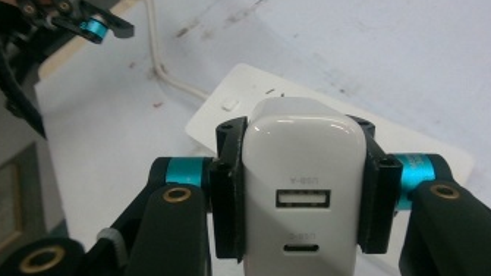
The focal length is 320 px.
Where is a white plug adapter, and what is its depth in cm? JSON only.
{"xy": [304, 141], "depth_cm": 8.5}
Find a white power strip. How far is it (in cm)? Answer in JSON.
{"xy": [248, 85], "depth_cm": 28.6}
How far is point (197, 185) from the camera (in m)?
0.089
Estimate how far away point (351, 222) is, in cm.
9.2
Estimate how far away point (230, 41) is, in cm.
36.9
